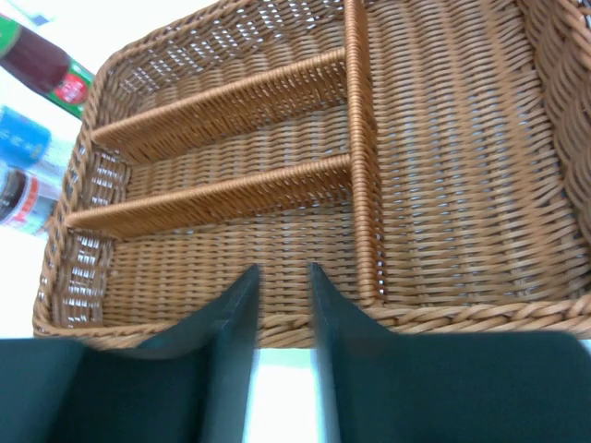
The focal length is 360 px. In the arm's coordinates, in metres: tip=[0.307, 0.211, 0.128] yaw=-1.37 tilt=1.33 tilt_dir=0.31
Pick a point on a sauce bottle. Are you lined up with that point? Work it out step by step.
Sauce bottle: pixel (40, 64)
Where the gripper would land, going straight down: (358, 313)
Error right in the image ≈ -0.254 m
Error up in the image ≈ 0.238 m
Image right, in the arm's axes = (cos(yaw), sin(yaw)) = (cos(-1.37), sin(-1.37)) = (0.199, -0.980)
Image up, in the arm's axes = (-sin(yaw), cos(yaw)) = (0.980, 0.199)
Move = error right × image right + error up × image up = -0.254 × (0.199, -0.980) + 0.238 × (0.980, 0.199) = (0.183, 0.296) m
Target = tip + move = (0.307, 0.211) + (0.183, 0.296) = (0.490, 0.507) m
Length of the move = √(0.183² + 0.296²) = 0.348 m
Lined up (within 0.02 m)? 0.348 ≥ 0.02, so no
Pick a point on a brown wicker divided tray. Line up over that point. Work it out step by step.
Brown wicker divided tray: pixel (392, 143)
Where the gripper would land, going straight down: (358, 313)
Error right in the image ≈ 0.039 m
Error up in the image ≈ 0.116 m
Image right, in the arm's axes = (cos(yaw), sin(yaw)) = (cos(-1.37), sin(-1.37)) = (0.199, -0.980)
Image up, in the arm's axes = (-sin(yaw), cos(yaw)) = (0.980, 0.199)
Move = error right × image right + error up × image up = 0.039 × (0.199, -0.980) + 0.116 × (0.980, 0.199) = (0.121, -0.015) m
Target = tip + move = (0.307, 0.211) + (0.121, -0.015) = (0.428, 0.196) m
Length of the move = √(0.121² + (-0.015)²) = 0.122 m
Lined up before moving (within 0.02 m)? 0.122 ≥ 0.02, so no
